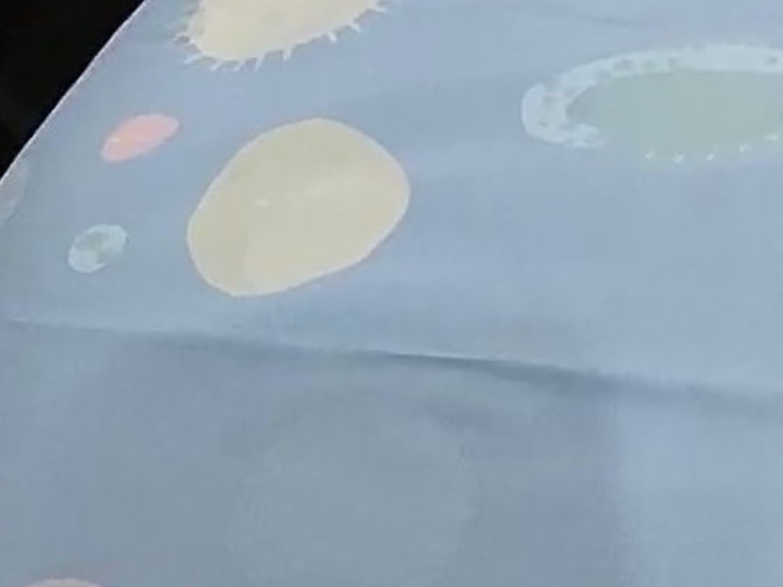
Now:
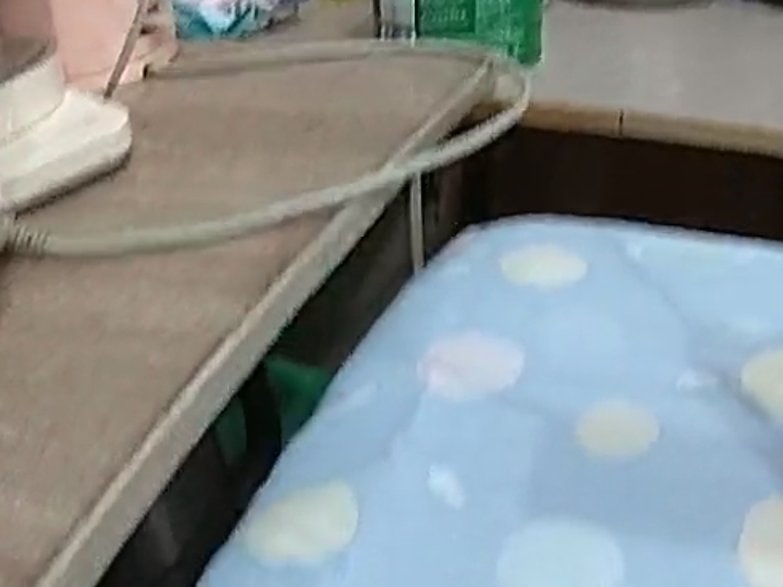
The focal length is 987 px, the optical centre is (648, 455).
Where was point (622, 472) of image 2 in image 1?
out of view
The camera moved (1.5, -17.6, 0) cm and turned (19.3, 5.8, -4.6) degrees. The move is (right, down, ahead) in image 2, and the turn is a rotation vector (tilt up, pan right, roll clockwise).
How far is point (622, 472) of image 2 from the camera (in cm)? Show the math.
In image 1: out of view, so can't triangulate
Depth ≈ 40.2 cm
